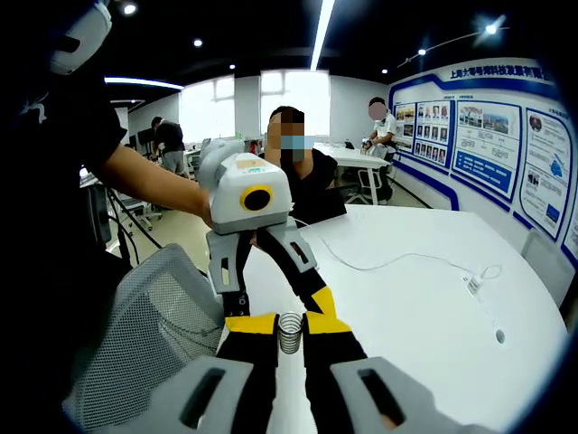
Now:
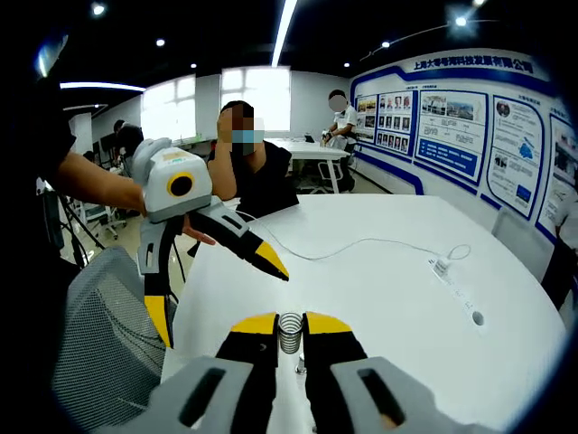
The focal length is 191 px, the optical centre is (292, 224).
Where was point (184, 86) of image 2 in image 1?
[223, 86]
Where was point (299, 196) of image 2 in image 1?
[346, 206]
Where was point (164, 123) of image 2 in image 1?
[203, 121]
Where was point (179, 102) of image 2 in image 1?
[218, 102]
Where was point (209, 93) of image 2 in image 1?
[249, 94]
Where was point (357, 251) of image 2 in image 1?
[401, 265]
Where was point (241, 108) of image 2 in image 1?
[290, 113]
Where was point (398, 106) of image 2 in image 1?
[436, 115]
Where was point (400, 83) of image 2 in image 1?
[437, 92]
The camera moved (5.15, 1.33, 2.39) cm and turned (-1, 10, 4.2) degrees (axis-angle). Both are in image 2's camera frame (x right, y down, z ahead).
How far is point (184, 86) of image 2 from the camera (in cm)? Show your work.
Same point in image 1: (223, 86)
Lens distortion: too large to triangulate
Depth by eye ~ 316.1 cm
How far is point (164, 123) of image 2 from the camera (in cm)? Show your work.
Same point in image 1: (203, 121)
Lens distortion: too large to triangulate
Depth by eye ~ 348.2 cm
